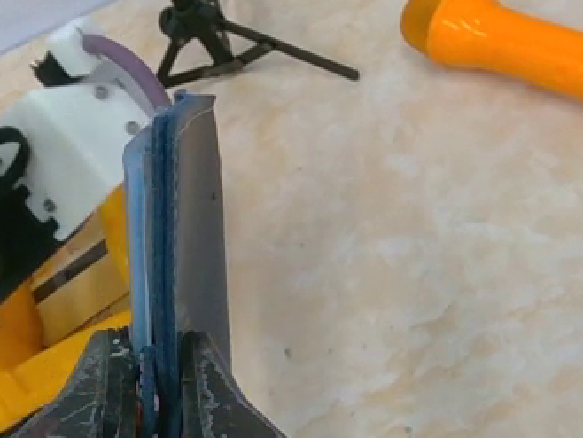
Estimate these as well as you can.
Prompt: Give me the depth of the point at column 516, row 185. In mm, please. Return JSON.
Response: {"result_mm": 443}

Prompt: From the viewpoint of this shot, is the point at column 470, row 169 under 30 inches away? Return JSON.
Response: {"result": true}

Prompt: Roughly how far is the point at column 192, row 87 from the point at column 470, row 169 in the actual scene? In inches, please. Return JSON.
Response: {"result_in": 9.4}

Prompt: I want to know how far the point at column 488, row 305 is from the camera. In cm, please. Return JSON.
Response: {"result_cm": 41.1}

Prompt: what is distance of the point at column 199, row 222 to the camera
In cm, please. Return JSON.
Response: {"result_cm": 13.7}

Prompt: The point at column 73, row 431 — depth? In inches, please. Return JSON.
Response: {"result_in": 3.5}

